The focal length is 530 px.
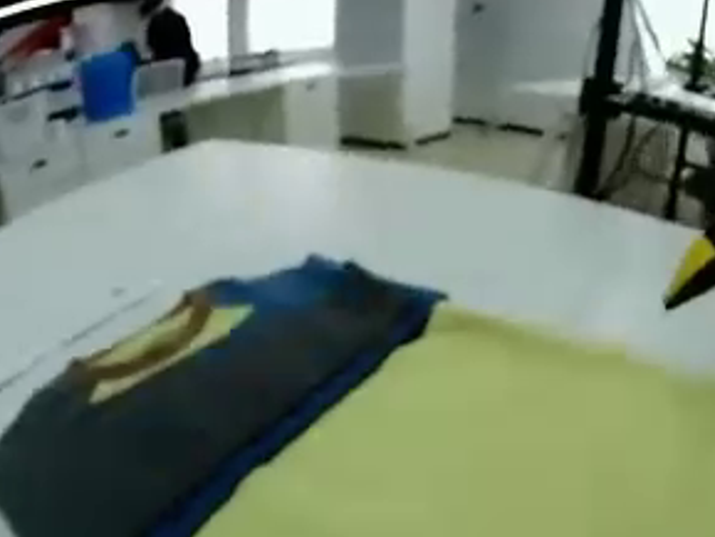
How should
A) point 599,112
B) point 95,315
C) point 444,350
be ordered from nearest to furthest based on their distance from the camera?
point 444,350 → point 95,315 → point 599,112

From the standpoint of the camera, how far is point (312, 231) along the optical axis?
55.7cm

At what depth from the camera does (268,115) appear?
9.778 feet

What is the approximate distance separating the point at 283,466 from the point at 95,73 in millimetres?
2589

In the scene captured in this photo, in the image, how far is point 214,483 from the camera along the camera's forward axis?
247 millimetres

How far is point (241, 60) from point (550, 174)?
3338 millimetres

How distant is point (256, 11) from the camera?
17.954 feet

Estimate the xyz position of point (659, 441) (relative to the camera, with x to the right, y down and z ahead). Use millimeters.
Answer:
(162, 91, 240)

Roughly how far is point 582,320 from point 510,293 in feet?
0.210

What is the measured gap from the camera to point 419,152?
162.79 inches

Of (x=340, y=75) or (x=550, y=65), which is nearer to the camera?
(x=340, y=75)

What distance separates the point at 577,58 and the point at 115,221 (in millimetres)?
4500

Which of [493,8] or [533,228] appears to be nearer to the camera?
[533,228]

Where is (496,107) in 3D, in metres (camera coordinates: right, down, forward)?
(1.249, -1.593, 4.826)

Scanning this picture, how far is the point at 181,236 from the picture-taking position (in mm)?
590

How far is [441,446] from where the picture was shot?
25.8 cm

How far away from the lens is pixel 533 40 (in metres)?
4.368

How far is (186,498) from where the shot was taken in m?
0.238

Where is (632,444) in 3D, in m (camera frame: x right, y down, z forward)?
(0.145, 0.092, 0.241)

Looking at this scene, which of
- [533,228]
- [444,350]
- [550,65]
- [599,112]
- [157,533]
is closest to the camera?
[157,533]

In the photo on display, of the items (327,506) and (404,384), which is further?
(404,384)

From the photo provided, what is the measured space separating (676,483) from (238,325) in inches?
12.20

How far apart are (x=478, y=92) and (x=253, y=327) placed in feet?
16.390
